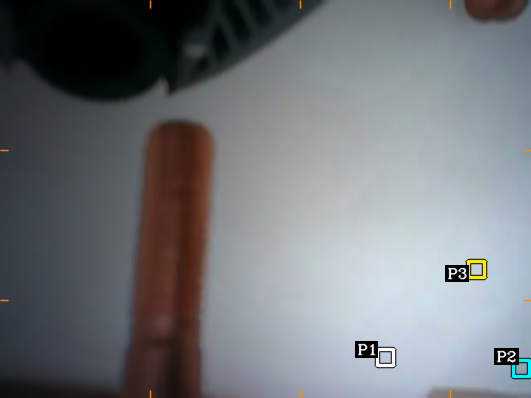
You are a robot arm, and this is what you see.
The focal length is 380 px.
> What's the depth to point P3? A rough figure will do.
20 centimetres.
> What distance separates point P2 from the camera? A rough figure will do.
17 centimetres.
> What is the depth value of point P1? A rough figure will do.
19 centimetres.
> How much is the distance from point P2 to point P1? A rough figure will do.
6 centimetres.
